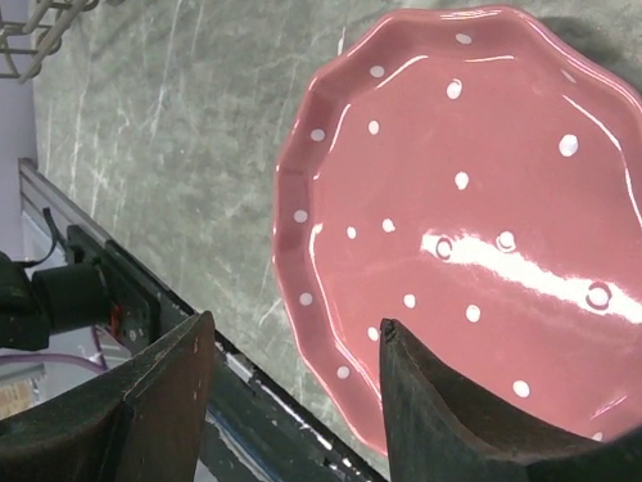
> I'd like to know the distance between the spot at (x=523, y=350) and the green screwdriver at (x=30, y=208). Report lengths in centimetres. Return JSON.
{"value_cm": null}
> Point to the pink dotted plate. Return JSON.
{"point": [493, 208]}
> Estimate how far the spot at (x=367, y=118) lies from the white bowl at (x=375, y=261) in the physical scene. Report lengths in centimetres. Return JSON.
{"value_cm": null}
